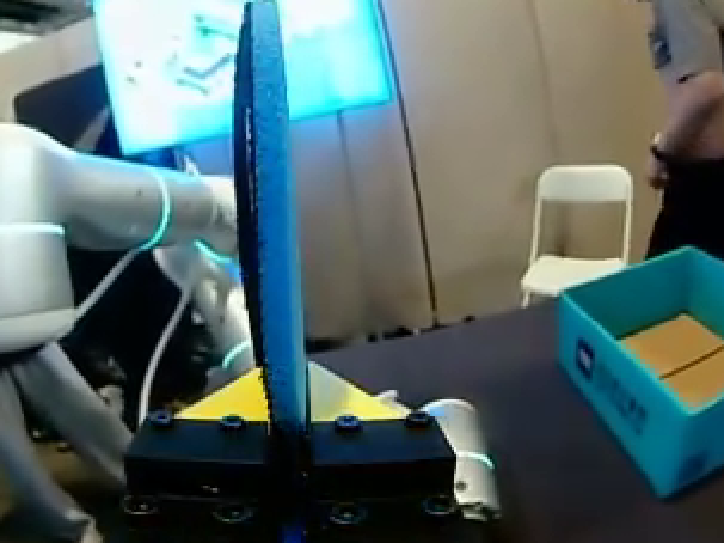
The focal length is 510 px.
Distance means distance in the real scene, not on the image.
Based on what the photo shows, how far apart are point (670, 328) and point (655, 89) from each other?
1.636m

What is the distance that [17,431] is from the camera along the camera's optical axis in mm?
1193

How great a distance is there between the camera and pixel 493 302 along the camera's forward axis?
2309 millimetres

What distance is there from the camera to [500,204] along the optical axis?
2127 mm

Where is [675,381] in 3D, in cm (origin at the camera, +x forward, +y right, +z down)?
(68.1, 50.0, 19.5)

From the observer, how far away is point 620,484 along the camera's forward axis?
21.75 inches

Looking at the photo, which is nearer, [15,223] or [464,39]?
[15,223]

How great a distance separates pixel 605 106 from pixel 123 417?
2.644 meters

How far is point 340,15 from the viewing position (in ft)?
5.432

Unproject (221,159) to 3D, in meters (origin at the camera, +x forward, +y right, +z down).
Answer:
(2.122, -0.621, -0.491)

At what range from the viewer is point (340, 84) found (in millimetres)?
1751

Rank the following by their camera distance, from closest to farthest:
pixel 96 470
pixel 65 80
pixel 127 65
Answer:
pixel 96 470 < pixel 127 65 < pixel 65 80

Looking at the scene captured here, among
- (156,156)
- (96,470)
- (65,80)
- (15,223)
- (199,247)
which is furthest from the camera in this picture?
(65,80)

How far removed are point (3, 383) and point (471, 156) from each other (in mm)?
1906

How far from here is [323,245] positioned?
84.87 inches

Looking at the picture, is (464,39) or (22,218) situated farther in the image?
(464,39)

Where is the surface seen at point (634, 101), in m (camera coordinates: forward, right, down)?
(1.945, 1.257, -0.694)

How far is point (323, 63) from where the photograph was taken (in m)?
1.706

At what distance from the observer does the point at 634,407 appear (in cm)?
57.1

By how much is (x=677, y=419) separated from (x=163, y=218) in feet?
2.028

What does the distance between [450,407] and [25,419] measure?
52.97 inches

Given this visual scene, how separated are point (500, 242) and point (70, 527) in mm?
2042

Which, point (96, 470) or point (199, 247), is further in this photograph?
point (96, 470)
